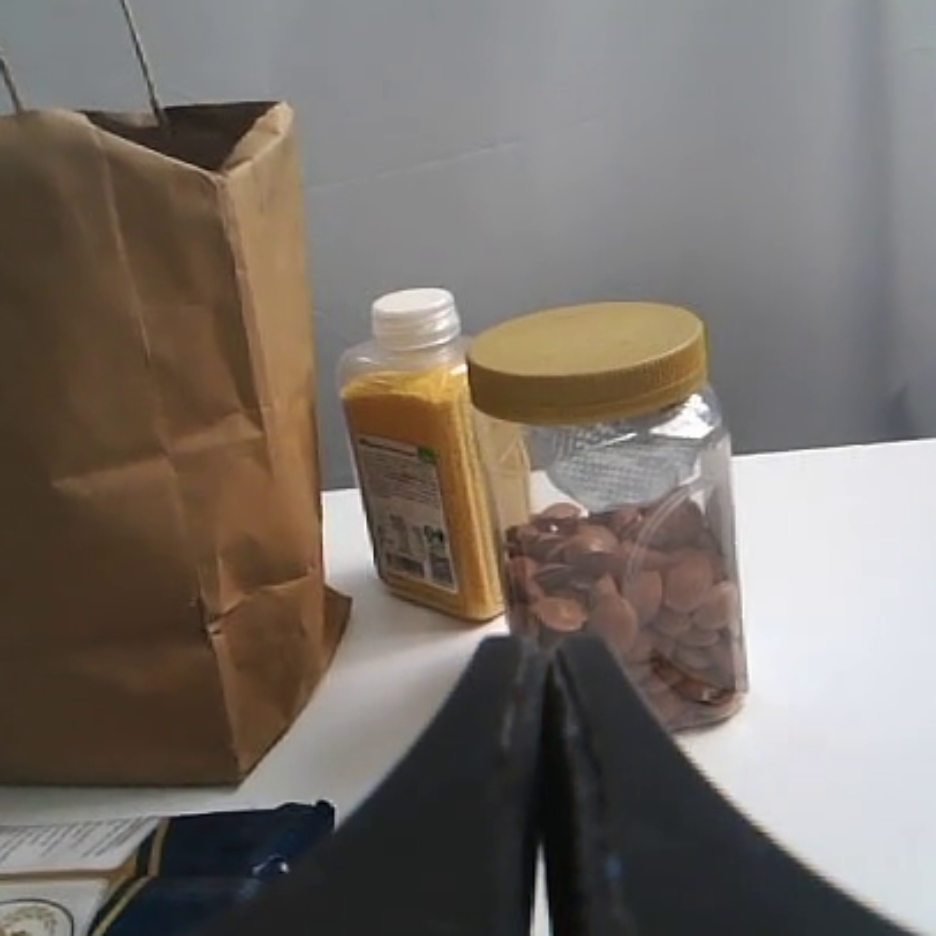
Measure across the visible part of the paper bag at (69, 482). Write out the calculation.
Real span ≈ 26.6 cm
Edge pixels: (69, 114), (69, 782)
Apparent span = 782 − 114 = 668 px
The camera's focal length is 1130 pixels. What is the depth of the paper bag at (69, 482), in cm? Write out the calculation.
Depth = focal length × real span / apparent span = 1130 × 26.6 / 668 = 45.0 cm
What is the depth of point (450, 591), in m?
0.554
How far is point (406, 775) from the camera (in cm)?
8.6
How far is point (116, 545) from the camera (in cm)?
43.6
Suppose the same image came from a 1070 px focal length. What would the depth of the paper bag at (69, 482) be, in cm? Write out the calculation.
Depth = focal length × real span / apparent span = 1070 × 26.6 / 668 = 42.6 cm
